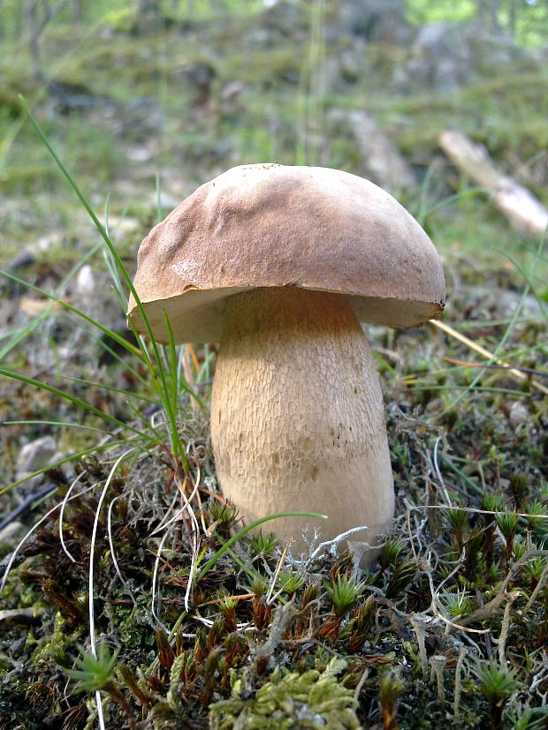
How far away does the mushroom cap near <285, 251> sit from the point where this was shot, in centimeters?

18.1

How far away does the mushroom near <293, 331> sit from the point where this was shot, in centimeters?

21.4

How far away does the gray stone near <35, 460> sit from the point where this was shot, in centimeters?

28.6

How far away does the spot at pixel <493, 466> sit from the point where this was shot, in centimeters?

25.7

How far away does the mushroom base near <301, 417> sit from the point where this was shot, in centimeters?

20.8

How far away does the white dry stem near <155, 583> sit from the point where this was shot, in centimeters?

20.2

